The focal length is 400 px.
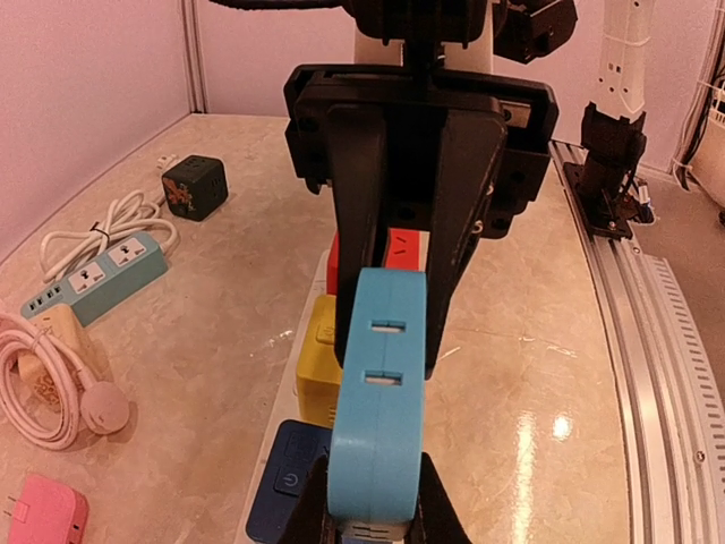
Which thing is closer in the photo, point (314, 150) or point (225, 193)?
point (314, 150)

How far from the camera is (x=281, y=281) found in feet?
1.216

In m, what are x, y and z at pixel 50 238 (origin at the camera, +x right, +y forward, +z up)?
(-0.307, 0.308, 0.033)

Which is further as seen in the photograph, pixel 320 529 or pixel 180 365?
pixel 180 365

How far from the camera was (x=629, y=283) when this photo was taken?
0.383 m

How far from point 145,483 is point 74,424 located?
65 mm

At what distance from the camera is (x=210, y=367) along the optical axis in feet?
0.967

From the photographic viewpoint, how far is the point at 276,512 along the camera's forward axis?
0.455ft

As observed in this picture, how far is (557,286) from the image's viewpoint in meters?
0.379

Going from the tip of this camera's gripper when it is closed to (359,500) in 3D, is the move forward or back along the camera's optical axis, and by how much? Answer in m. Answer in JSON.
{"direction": "back", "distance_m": 0.032}

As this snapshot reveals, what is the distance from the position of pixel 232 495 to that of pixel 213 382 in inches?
3.64

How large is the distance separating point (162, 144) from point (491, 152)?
2.195 ft

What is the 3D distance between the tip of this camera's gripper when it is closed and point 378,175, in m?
0.083

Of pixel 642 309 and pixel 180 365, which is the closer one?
pixel 180 365

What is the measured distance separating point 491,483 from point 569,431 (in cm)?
7.8

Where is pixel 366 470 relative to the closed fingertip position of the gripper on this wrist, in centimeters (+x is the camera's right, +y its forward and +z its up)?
(-0.1, -3.1, 1.7)

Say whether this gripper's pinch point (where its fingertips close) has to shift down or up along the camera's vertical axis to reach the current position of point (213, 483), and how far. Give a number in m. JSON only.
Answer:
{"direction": "down", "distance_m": 0.087}

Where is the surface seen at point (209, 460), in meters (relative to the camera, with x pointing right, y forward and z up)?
(-0.105, 0.237, -0.127)

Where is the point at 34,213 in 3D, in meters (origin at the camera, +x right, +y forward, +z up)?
(-0.486, 0.447, 0.087)

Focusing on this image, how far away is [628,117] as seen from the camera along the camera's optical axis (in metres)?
0.400

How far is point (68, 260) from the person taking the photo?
1.063ft

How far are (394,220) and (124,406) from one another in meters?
0.232

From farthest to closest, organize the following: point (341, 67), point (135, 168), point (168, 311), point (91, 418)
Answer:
1. point (135, 168)
2. point (168, 311)
3. point (91, 418)
4. point (341, 67)

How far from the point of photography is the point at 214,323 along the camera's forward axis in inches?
12.94

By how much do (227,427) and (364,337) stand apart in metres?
0.223

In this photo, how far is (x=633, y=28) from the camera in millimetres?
316

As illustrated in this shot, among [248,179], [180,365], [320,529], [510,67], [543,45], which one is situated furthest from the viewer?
[510,67]
